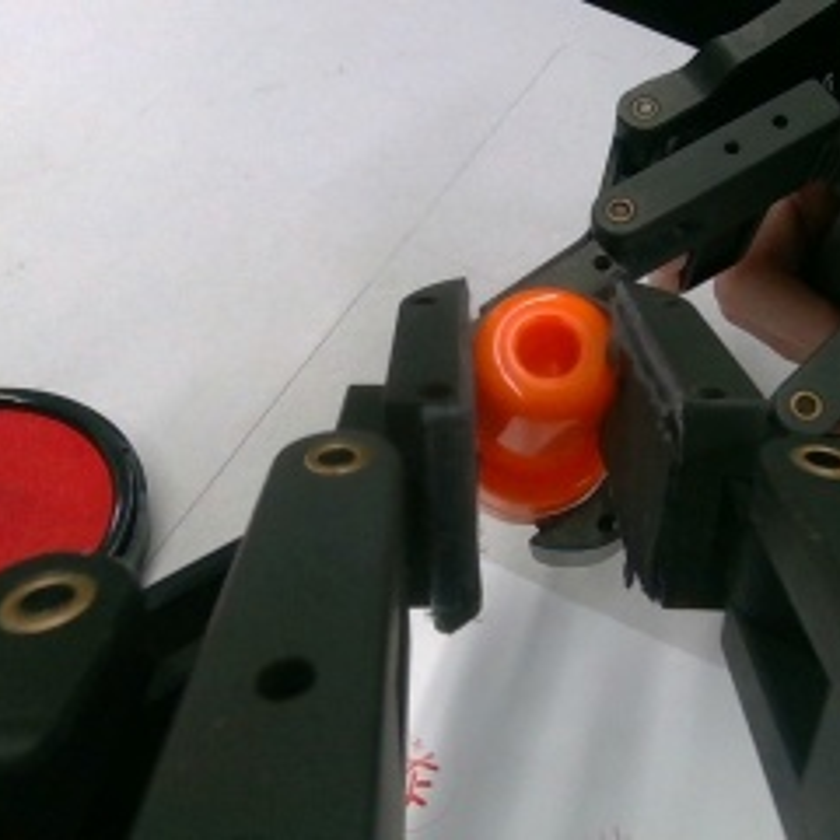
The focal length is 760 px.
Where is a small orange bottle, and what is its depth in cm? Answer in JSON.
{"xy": [544, 376], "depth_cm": 9.9}
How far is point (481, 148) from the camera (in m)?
0.31
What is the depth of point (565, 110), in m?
0.35
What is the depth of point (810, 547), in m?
0.06
